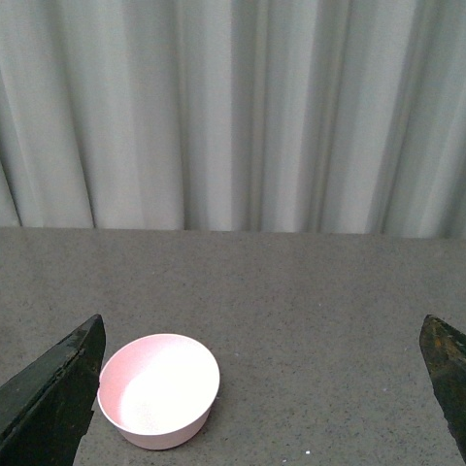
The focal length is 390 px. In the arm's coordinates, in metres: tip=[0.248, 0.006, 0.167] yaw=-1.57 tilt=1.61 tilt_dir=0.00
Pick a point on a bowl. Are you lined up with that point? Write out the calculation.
Bowl: pixel (159, 391)
Going straight down, the gripper lands: below the image
Offset right in the image ≈ -0.084 m
Offset up in the image ≈ 0.222 m
Image right, in the arm's axes = (cos(yaw), sin(yaw)) = (cos(-1.57), sin(-1.57)) = (0.001, -1.000)
Image up, in the arm's axes = (-sin(yaw), cos(yaw)) = (1.000, 0.001)
Move = offset right × image right + offset up × image up = -0.084 × (0.001, -1.000) + 0.222 × (1.000, 0.001) = (0.222, 0.084) m
Target = tip + move = (0.248, 0.006) + (0.222, 0.084) = (0.470, 0.090) m
Length of the move = √(0.222² + 0.084²) = 0.237 m
Lined up (within 0.02 m)? 0.237 ≥ 0.02, so no
